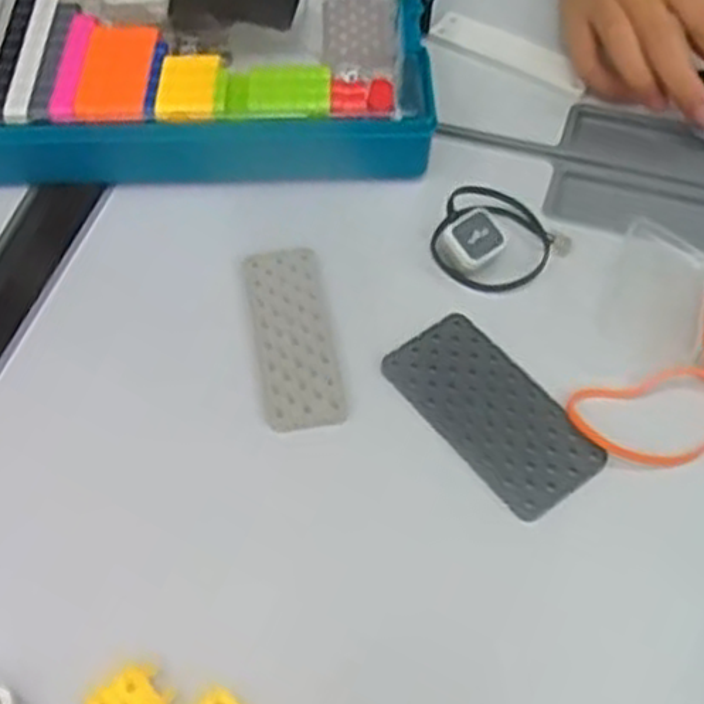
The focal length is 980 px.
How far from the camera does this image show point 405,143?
0.512 metres

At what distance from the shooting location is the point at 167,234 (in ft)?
1.657

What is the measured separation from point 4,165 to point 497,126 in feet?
0.876

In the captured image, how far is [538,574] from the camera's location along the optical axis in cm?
40.5

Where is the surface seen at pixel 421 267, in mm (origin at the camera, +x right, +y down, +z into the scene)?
(34, -42, 491)

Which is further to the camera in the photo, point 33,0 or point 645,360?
point 33,0

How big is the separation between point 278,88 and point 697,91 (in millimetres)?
214

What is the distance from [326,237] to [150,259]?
0.090 metres

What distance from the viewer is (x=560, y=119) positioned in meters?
0.556

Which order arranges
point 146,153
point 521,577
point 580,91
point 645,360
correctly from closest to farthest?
point 521,577 < point 645,360 < point 146,153 < point 580,91

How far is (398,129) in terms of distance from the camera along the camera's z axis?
0.508 metres

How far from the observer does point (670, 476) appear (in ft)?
1.407

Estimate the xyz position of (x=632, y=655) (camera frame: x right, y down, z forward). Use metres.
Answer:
(0.107, 0.116, 0.387)

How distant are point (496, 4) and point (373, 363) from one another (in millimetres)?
277

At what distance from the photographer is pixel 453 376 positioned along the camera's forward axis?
457mm

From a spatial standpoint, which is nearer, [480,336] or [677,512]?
[677,512]

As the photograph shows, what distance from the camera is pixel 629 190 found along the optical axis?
20.72 inches

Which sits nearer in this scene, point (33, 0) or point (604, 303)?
point (604, 303)

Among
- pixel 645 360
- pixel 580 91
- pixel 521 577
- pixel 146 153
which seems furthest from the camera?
pixel 580 91

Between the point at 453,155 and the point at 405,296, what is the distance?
0.332 feet

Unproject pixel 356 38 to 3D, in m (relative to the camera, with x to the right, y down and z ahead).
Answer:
(0.002, -0.189, 0.595)

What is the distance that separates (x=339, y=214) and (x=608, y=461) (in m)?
0.183

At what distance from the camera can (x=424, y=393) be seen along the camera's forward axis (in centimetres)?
45.1
